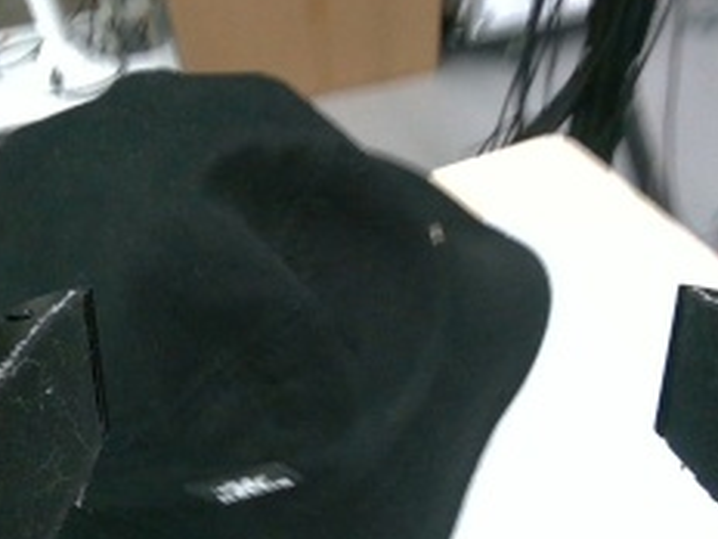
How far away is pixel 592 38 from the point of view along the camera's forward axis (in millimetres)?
1306

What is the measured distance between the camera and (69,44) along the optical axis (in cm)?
206.8

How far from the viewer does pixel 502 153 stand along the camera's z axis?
63.5 cm

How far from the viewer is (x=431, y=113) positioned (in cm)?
188.1

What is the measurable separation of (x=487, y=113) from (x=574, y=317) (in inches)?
58.41

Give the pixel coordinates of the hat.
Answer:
[273,333]

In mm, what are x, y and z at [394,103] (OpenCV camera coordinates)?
(97, -468, 1930)

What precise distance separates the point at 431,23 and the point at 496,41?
0.293m

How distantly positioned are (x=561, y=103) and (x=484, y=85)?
644 mm

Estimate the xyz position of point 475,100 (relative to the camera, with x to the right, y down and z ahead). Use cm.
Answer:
(31.9, -46.9, 191.2)

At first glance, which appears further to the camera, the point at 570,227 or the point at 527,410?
the point at 570,227

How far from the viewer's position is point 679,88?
195.3cm

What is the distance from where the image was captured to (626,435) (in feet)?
1.312

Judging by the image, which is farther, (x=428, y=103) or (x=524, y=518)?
(x=428, y=103)

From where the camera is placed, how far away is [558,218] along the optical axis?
54.6 centimetres

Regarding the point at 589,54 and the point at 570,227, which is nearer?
the point at 570,227

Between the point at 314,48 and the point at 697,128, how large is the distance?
103.3 centimetres

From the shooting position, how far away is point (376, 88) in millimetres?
2004
